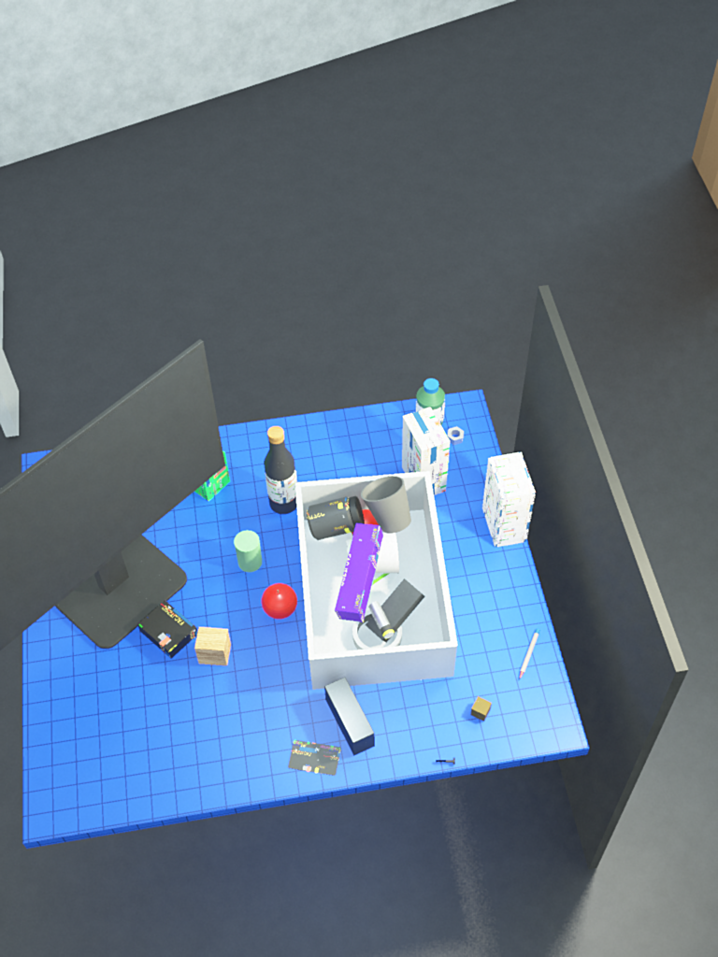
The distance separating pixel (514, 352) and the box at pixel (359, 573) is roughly 1.57 metres.
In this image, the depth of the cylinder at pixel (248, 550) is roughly 2.26 metres.
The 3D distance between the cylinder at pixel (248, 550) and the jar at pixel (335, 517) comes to 0.18 metres.
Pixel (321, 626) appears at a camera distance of 2.24 metres.
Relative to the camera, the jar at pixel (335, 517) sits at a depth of 2.25 metres.
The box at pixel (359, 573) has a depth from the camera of 2.18 metres.
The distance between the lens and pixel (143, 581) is 2.30 metres.
